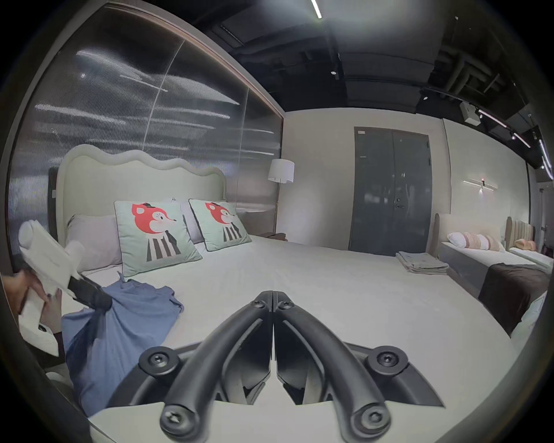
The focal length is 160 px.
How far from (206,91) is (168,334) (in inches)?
78.52

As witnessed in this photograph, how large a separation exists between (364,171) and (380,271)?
2194 millimetres

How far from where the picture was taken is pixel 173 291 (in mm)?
432

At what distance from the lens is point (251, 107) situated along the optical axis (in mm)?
2005

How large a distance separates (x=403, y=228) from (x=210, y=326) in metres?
2.93

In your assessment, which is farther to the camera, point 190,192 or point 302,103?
point 302,103

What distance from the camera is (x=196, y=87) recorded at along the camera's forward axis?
114.3cm

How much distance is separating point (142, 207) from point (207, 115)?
1.26 m

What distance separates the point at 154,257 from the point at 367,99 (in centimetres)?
341.2

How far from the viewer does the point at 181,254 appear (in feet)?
2.28

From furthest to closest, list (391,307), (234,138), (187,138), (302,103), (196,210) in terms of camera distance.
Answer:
(302,103), (234,138), (187,138), (196,210), (391,307)

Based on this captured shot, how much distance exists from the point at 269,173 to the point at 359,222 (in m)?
1.66

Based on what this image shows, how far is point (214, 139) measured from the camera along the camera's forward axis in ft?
5.00

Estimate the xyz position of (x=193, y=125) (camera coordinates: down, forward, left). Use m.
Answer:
(-0.915, 1.243, 0.790)

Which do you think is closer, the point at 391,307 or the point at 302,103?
the point at 391,307

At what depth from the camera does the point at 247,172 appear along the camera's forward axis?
2.14 m

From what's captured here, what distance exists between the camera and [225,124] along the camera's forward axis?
5.345ft

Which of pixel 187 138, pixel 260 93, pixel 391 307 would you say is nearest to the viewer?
pixel 391 307

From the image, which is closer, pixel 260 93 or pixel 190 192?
pixel 190 192

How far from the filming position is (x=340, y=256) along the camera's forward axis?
102.0 centimetres

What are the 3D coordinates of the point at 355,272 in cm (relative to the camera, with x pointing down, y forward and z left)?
(25.7, 75.6, -40.1)

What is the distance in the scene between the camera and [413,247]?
212.6 cm

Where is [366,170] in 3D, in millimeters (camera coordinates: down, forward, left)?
(-867, 2393, -1505)
